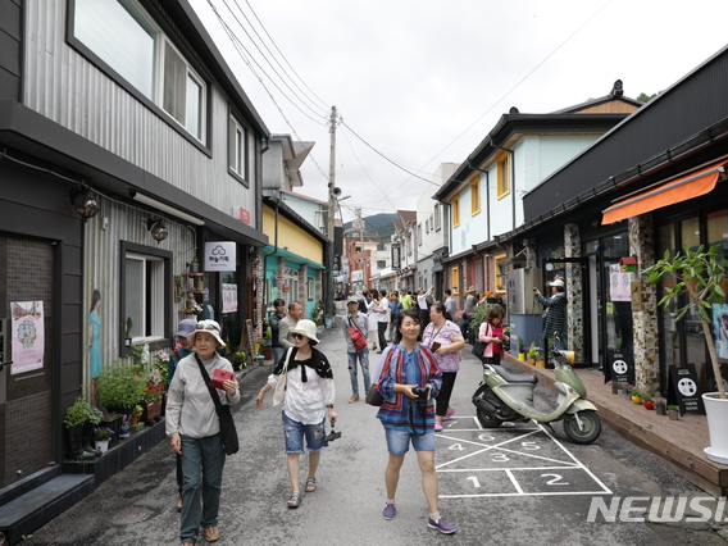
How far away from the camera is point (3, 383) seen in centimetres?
461

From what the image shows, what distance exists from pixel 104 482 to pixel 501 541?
3.99m

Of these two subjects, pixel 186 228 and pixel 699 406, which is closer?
pixel 699 406

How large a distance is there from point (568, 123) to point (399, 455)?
1361 centimetres

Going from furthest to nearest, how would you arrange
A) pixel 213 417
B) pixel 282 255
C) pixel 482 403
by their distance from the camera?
1. pixel 282 255
2. pixel 482 403
3. pixel 213 417

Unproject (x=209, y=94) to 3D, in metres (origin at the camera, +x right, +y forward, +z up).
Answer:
(-2.97, 10.18, 3.45)

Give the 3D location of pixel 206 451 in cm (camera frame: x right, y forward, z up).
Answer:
(-122, 411, -139)

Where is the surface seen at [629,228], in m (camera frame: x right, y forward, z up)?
(4.09, 8.05, 0.68)

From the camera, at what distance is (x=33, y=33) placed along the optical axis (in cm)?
486

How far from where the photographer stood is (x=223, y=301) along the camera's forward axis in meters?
11.6

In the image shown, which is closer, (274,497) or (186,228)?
(274,497)

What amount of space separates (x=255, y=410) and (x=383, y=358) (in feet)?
15.8

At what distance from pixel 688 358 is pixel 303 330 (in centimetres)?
555

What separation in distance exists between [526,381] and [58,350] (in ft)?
18.4

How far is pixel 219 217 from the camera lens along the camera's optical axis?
33.4 ft

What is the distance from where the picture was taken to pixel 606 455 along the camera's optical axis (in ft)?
19.6

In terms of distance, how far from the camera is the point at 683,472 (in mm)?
5288

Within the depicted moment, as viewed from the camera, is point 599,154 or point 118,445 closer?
point 118,445

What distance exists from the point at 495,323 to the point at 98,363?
585cm

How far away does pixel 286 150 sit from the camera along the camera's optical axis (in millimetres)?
23739

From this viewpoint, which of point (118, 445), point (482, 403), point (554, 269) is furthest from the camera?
point (554, 269)

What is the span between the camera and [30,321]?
4961 millimetres

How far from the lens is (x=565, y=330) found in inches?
455
